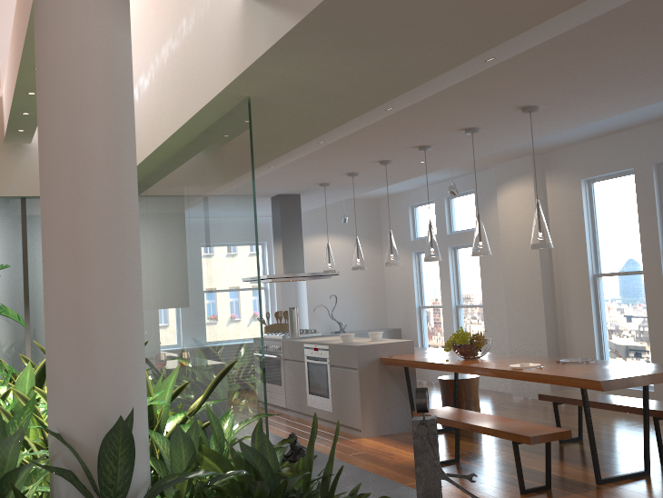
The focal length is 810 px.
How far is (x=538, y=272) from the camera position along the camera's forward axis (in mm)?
8832

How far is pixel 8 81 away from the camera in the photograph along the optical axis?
18.5 ft

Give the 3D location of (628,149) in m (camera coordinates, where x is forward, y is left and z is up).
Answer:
(7.70, -2.88, 0.96)

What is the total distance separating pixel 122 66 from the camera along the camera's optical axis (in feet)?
9.17

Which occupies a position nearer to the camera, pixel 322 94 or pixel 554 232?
pixel 322 94

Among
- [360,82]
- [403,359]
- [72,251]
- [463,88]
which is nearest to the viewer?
[72,251]

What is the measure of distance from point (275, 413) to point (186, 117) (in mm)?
5660

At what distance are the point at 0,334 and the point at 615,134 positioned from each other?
5900mm

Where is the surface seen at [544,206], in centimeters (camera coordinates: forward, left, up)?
(887, -236, 47)

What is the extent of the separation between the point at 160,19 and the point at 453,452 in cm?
396

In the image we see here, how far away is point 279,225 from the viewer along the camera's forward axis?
31.4 ft

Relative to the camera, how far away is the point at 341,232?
1217 centimetres

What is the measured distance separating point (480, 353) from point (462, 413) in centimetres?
81

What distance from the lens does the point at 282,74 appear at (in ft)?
11.2

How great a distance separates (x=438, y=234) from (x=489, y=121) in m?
5.04

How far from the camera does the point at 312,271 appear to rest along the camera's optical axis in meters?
11.9

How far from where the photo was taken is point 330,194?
9.83m

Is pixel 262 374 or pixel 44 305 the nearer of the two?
pixel 44 305

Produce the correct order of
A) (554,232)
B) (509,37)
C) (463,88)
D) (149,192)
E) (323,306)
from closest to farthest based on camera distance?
(509,37) → (463,88) → (149,192) → (554,232) → (323,306)

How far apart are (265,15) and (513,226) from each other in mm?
6590

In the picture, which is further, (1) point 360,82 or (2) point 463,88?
(2) point 463,88

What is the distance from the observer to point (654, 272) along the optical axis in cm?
747

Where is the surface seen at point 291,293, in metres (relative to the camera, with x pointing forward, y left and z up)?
(12.26, 0.60, -0.68)
